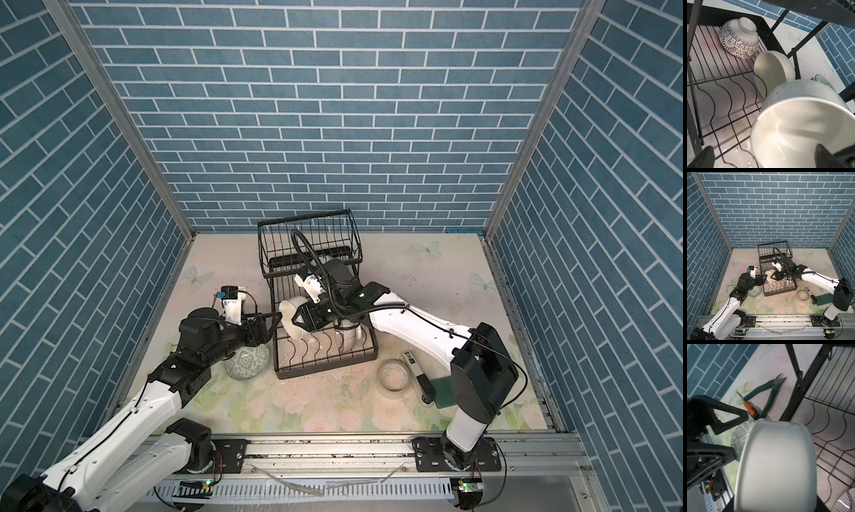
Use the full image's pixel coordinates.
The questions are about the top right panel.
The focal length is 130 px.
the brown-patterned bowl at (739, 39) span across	0.095m
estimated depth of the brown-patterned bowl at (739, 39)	0.314m
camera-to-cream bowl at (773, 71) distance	0.306m
